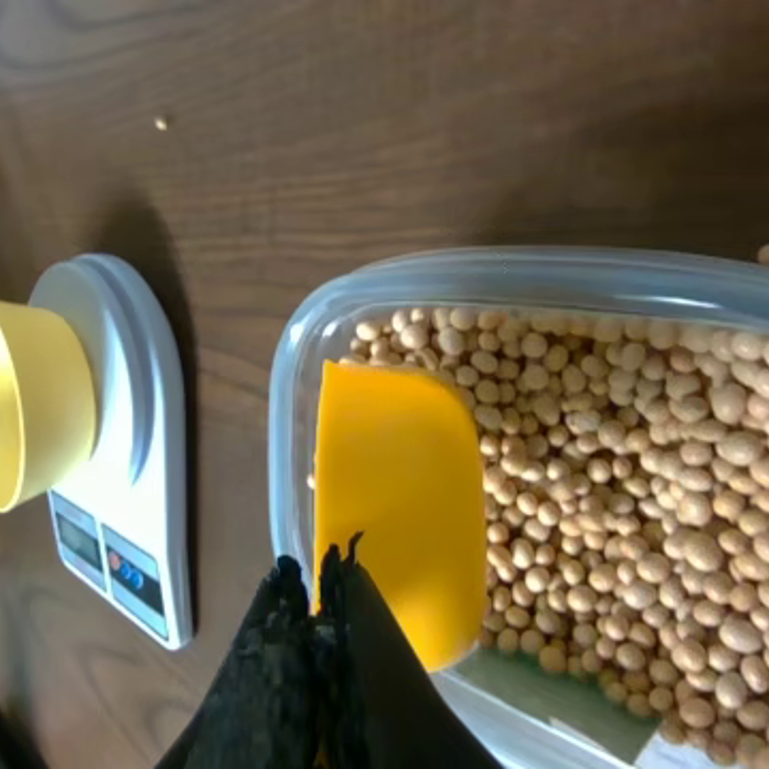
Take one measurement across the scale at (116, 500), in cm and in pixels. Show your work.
True span: about 22.1 cm
Opposite edges: (99, 256), (131, 617)
Span in pixels = sqrt((131 - 99)^2 + (617 - 256)^2) = 362 px
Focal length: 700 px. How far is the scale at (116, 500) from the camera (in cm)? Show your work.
Depth = focal length * true span / span in pixels = 700 * 22.1 / 362 = 42.7 cm
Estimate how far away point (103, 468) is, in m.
0.39
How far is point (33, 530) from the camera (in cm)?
57.7
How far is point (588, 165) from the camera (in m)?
0.21
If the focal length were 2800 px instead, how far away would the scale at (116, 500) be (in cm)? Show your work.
Depth = focal length * true span / span in pixels = 2800 * 22.1 / 362 = 170.9 cm
